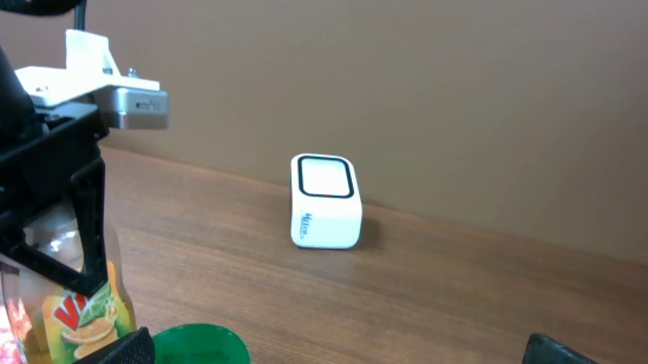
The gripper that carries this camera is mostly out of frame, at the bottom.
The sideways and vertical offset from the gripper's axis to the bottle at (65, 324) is 15.6 cm left and 7.7 cm down.
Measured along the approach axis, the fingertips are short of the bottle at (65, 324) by 9.7 cm.
